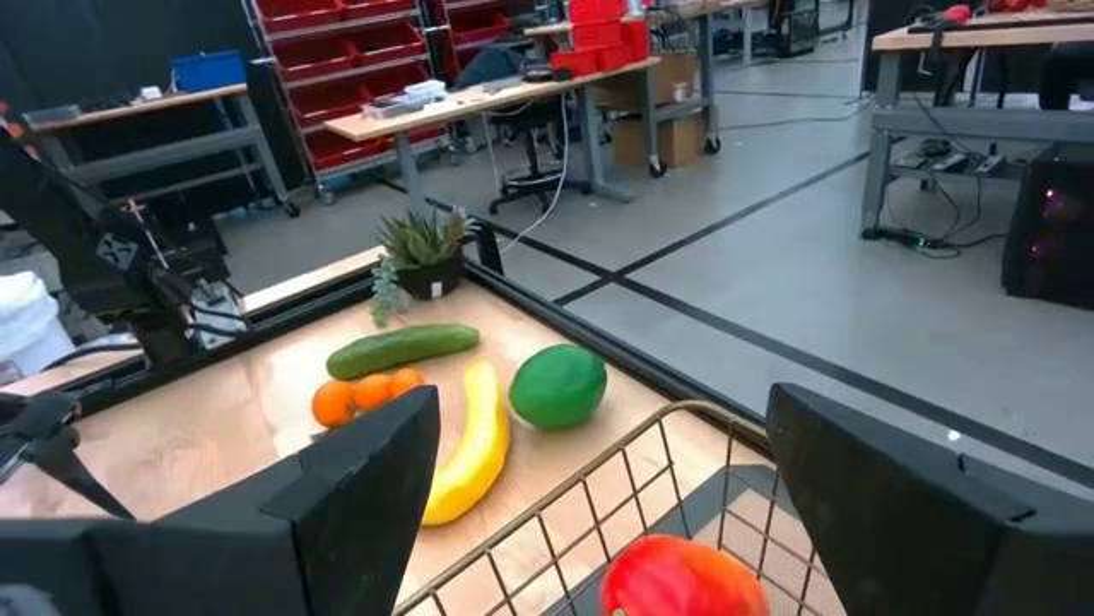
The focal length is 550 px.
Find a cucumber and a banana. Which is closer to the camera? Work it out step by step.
Cucumber: at (388, 349), depth ≈ 59.0 cm
Banana: at (465, 478), depth ≈ 41.0 cm
Comparison: 41.0 < 59.0
Closer to the camera: banana
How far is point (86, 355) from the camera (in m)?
0.731
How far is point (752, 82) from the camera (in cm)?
540.6
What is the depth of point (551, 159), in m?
3.692
